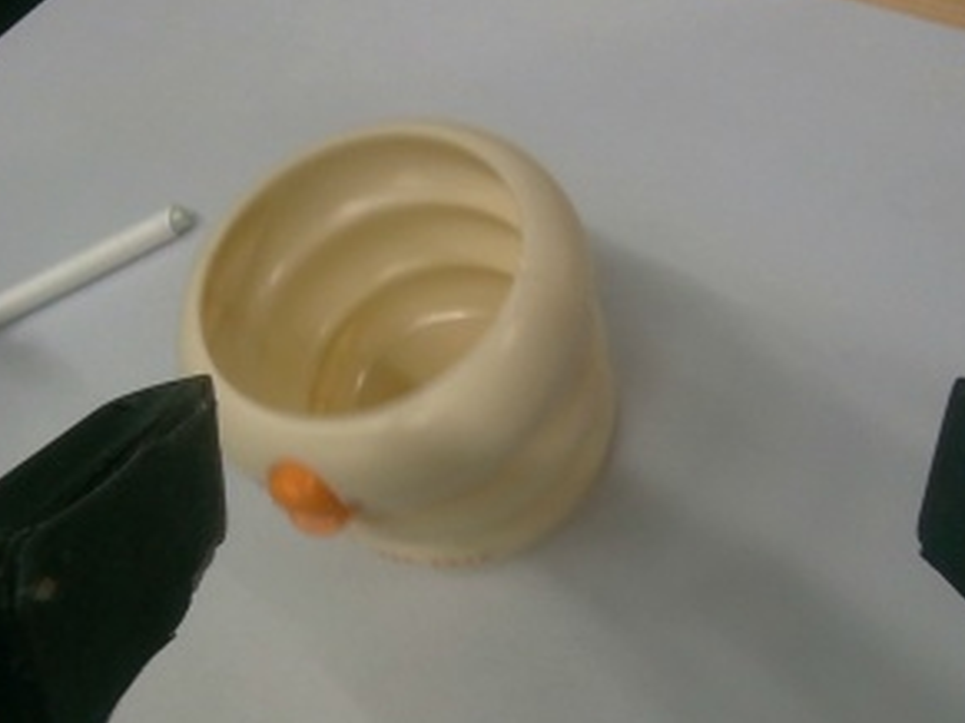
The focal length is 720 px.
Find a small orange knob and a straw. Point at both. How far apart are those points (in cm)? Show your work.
Small orange knob: pixel (306, 495), depth ≈ 14.8 cm
Straw: pixel (44, 283), depth ≈ 31.2 cm
Offset across the image ≈ 17.0 cm
Depth offset = 31.2 - 14.8 = 16.4 cm
Straight-line distance = √(offset across the image² + depth offset²) = √(17.0² + 16.4²) = 23.6 cm
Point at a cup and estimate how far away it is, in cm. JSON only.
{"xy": [399, 343], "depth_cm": 23.9}
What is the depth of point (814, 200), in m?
0.258
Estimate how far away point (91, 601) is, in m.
0.064
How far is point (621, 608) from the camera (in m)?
0.212
